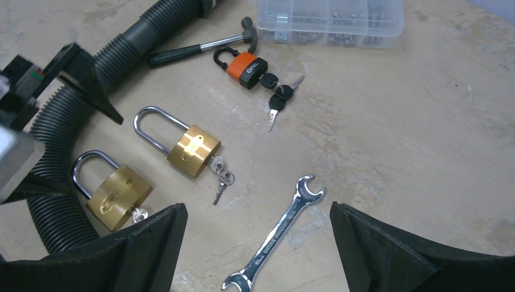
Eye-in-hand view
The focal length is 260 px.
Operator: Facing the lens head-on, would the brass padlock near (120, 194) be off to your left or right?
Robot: Right
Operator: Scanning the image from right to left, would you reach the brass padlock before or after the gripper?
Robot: After
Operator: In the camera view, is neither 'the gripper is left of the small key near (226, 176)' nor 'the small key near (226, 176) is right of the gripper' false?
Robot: No
